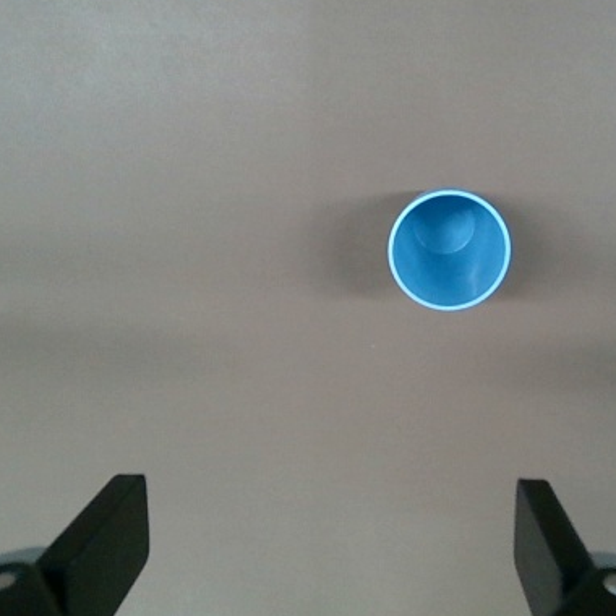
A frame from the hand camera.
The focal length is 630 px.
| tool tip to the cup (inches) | 14 |
